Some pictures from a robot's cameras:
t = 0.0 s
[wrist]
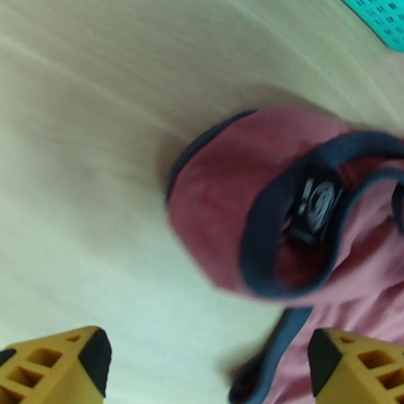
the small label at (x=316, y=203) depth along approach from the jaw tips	68 millimeters
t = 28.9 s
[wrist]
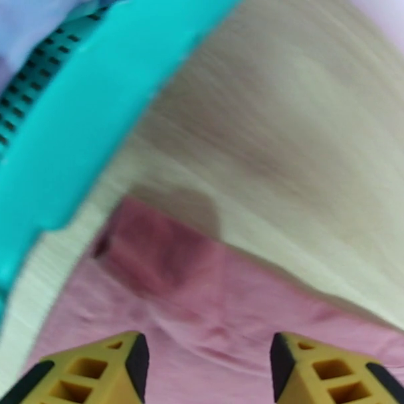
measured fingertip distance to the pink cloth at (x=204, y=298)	60 millimeters
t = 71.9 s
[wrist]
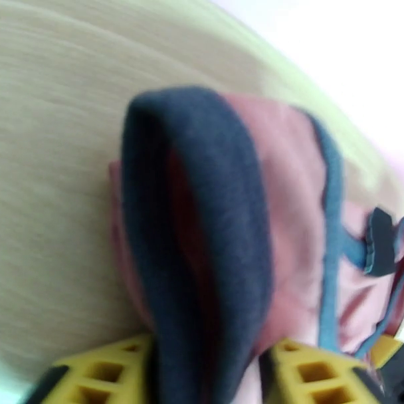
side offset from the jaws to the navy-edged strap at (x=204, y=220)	3 millimeters left
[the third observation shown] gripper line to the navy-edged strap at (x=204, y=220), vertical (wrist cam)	58 millimeters up
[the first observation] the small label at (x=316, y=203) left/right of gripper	right
